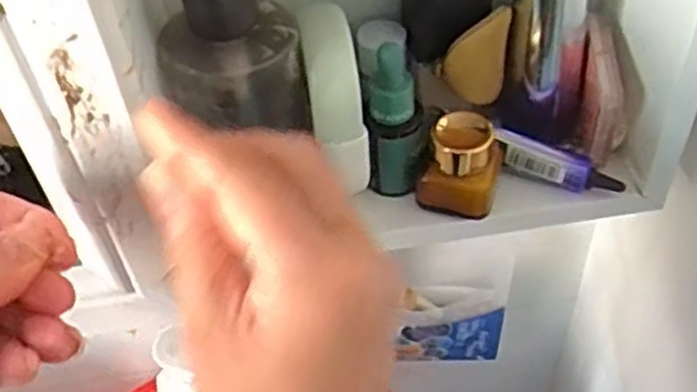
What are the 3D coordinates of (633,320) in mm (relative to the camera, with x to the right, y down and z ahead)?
(189, 83, 506)

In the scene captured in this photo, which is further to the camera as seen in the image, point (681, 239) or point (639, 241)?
point (639, 241)

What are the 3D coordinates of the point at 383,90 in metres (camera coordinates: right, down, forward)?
(0.016, -0.049, 0.352)

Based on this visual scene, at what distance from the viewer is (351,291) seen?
0.732 ft

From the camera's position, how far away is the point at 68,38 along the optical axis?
0.246m

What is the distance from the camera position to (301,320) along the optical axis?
0.722 feet

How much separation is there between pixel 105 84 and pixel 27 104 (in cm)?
3.0

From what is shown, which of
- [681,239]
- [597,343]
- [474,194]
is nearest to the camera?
[474,194]

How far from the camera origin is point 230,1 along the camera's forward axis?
12.01 inches

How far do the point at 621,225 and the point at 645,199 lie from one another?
0.126m

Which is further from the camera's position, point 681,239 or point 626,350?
point 626,350

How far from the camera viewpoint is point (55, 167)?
0.288 meters

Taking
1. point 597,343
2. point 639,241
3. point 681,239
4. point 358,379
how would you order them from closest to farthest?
1. point 358,379
2. point 681,239
3. point 639,241
4. point 597,343

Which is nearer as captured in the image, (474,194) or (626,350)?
(474,194)

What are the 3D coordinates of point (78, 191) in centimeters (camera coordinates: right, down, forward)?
(-10.4, -0.2, 29.5)

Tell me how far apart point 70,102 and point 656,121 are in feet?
0.848

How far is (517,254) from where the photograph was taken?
0.540 meters

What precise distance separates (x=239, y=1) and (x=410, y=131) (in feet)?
0.350

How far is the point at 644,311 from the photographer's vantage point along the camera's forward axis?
486 millimetres

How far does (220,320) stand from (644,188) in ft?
0.796

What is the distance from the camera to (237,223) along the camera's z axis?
0.754 feet

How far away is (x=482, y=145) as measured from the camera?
0.357 m

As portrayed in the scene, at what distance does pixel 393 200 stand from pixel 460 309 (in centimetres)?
18.5
